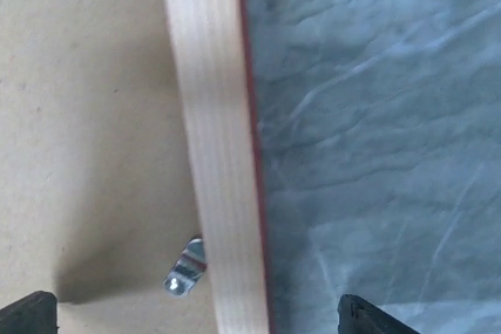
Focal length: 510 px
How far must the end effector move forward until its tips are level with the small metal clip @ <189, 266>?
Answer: Approximately 0.010 m
